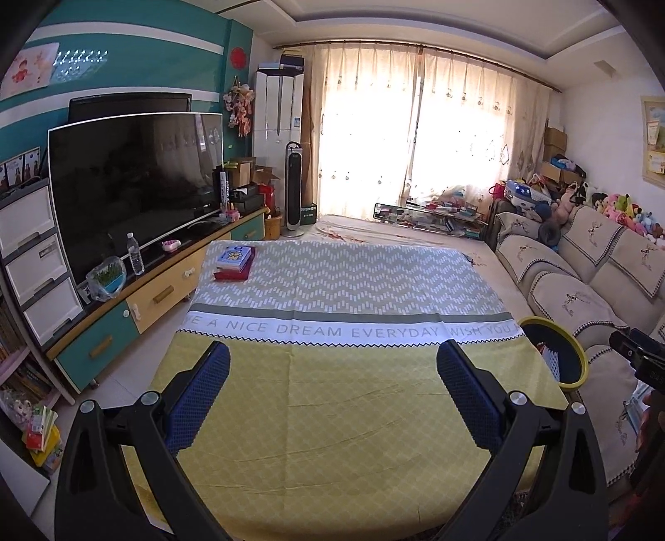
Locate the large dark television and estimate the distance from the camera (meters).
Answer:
[133, 183], 1.126 meters

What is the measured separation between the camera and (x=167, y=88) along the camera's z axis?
4.055ft

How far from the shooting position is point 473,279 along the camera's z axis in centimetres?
51.2

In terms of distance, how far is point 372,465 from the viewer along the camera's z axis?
0.20 meters

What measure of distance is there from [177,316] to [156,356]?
0.33 meters

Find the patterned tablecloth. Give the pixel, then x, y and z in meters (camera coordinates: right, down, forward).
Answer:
(333, 416), at (0.003, 0.155, 0.248)

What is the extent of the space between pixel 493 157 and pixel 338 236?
2064mm

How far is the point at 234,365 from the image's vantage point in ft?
0.98

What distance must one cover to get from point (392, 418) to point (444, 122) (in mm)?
2944

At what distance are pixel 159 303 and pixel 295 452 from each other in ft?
4.49

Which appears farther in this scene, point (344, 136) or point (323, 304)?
point (344, 136)

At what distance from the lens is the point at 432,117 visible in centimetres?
225.0

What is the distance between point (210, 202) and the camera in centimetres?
187.5

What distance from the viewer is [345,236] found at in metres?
2.16

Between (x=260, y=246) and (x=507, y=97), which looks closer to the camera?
(x=260, y=246)

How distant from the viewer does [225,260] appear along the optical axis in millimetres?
477

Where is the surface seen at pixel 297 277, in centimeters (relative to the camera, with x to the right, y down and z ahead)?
(-6.2, 0.6, 49.2)

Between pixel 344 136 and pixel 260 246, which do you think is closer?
pixel 260 246

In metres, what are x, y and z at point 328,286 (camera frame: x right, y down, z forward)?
(-0.002, 0.022, 0.474)
